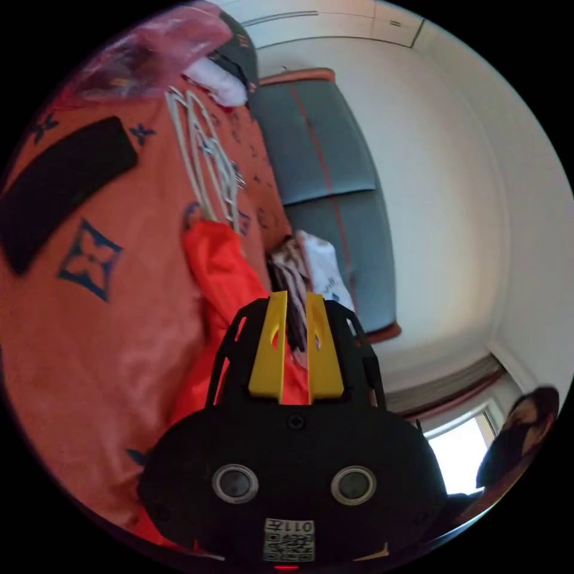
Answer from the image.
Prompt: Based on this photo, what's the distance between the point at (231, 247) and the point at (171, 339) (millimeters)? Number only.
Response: 133

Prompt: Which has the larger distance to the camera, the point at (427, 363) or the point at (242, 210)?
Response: point at (427, 363)

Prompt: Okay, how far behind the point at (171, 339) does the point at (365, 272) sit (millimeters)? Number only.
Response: 698

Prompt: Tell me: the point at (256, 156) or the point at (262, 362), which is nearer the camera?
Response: point at (262, 362)

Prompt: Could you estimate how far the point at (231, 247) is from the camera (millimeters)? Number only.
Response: 208

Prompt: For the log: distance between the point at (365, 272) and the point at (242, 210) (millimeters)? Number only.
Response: 714

